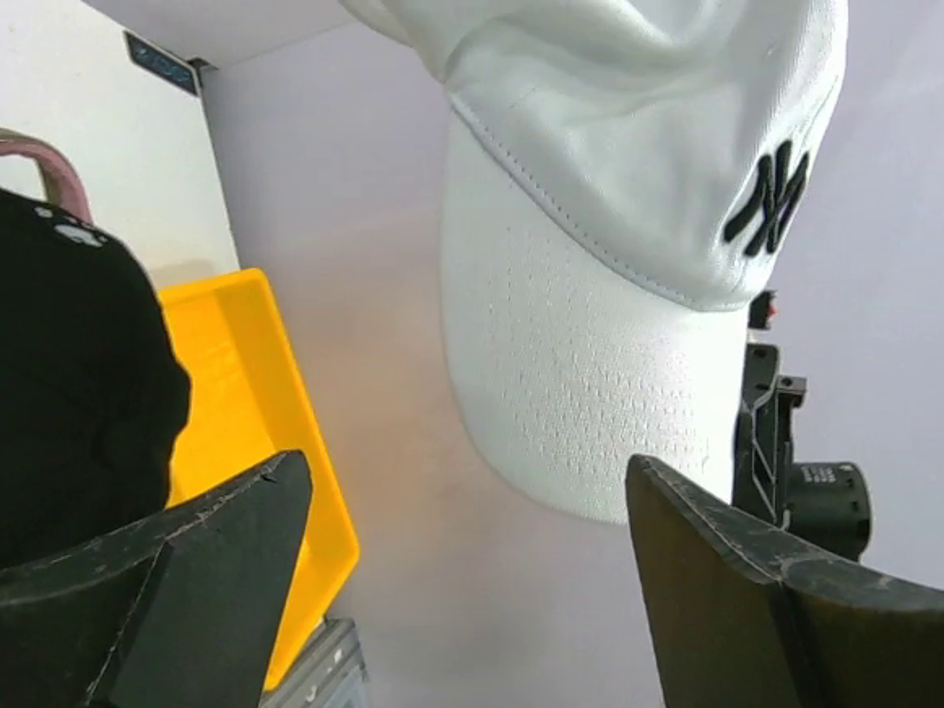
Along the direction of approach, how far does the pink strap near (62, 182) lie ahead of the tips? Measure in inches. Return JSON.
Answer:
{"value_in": 7.1}
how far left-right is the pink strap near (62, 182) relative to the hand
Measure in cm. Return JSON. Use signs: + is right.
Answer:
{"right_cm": -19.4}
